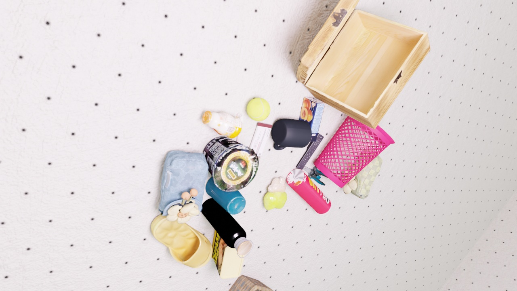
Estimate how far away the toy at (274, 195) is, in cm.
122.0
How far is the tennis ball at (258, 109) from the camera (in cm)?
102.7
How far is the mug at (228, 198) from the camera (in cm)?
105.4
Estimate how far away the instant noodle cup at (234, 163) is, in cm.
101.0
